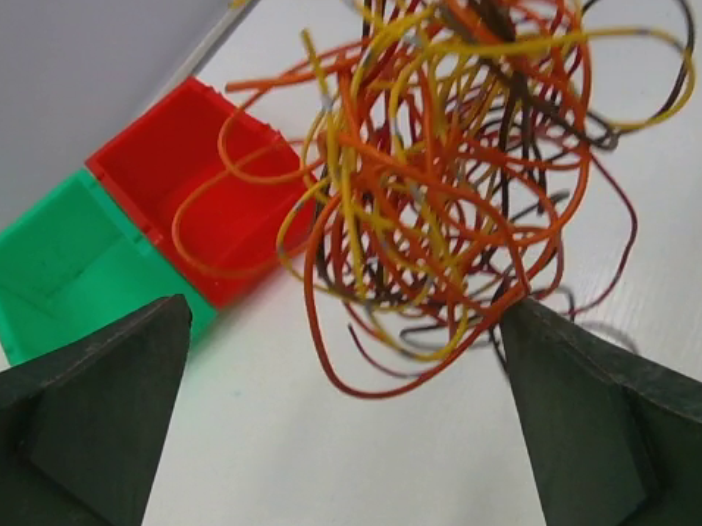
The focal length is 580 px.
Operator: If someone blew on the glossy plastic red bin at (x=165, y=155) from the side facing away from the middle of the photo, which way would it drift in the image, left or right?
Robot: Right.
Operator: Which side of the small green bin at (x=74, y=265) would you tap to send it away from the middle of the picture, right or left?
Robot: Right.
